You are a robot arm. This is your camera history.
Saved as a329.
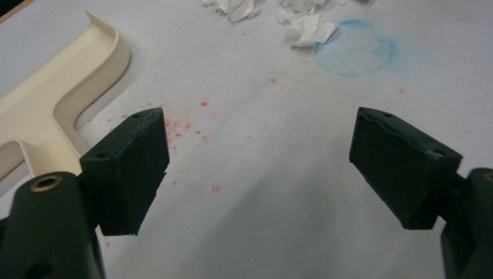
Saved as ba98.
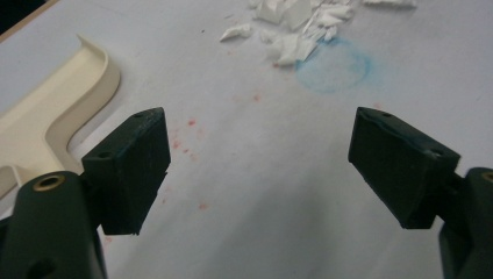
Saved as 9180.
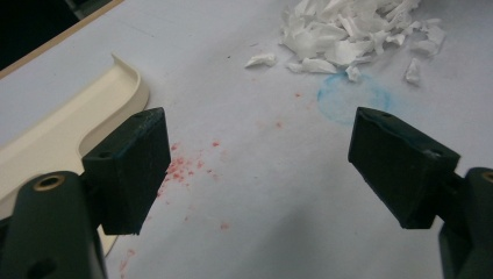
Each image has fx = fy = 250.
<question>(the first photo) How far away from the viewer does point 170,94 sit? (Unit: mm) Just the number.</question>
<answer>173</answer>
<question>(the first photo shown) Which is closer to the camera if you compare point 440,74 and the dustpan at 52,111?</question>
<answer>point 440,74</answer>
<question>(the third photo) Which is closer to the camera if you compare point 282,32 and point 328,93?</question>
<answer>point 328,93</answer>
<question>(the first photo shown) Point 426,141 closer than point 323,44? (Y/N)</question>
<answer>Y</answer>
